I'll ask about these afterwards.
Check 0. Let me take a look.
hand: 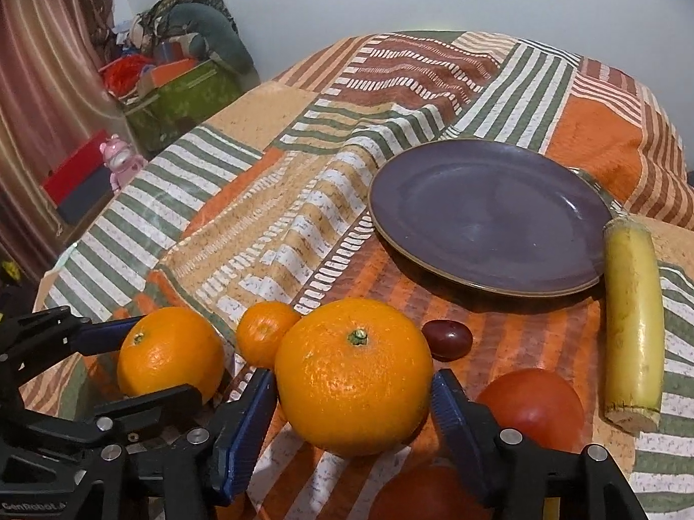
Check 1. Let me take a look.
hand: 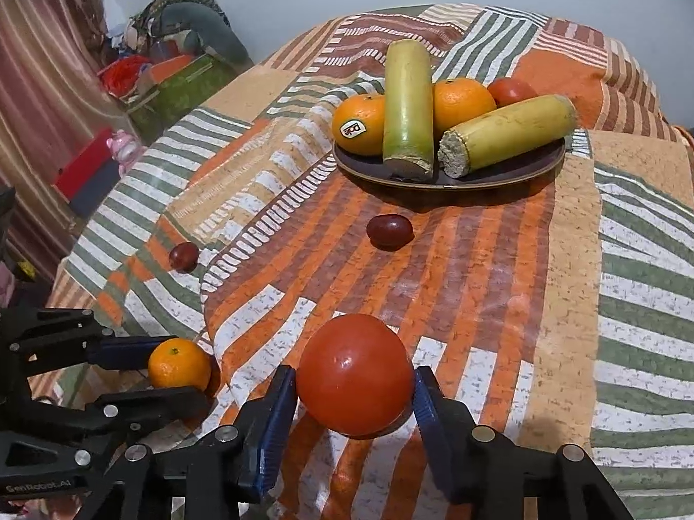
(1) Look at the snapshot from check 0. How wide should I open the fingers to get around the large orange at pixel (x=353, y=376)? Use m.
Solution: 0.057
